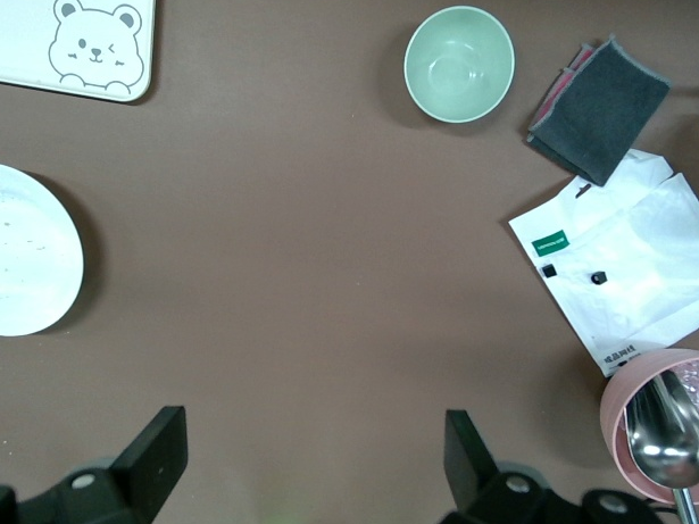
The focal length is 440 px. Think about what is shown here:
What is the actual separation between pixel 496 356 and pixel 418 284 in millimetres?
150

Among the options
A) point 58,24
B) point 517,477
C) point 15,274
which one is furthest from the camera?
point 15,274

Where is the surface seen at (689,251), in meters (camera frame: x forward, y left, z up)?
(0.566, -0.441, 0.013)

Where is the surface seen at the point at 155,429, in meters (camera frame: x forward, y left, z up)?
(0.130, 0.058, -0.050)

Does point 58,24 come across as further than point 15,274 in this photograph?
No

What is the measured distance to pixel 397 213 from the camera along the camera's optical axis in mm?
568

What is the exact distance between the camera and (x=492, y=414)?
0.626 metres

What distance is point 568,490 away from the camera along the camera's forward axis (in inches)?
25.60

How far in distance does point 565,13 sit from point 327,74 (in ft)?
0.955

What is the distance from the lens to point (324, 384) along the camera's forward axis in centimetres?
62.0

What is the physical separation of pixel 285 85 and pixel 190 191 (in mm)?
181

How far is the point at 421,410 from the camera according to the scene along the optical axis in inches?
24.68

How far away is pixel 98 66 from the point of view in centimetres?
53.3

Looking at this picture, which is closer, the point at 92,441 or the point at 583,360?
the point at 583,360

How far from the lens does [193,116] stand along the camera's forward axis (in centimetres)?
54.6

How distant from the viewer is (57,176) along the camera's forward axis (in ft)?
1.850

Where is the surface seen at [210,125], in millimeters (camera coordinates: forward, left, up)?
(548, 174, 171)

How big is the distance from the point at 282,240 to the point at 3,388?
1.524 ft

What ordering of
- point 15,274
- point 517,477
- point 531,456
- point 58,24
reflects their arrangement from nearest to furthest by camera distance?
point 517,477 → point 58,24 → point 15,274 → point 531,456

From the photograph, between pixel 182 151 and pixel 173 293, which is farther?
pixel 173 293

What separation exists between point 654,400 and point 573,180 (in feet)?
0.987

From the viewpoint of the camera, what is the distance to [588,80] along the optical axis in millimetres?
518

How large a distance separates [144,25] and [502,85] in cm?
42.9
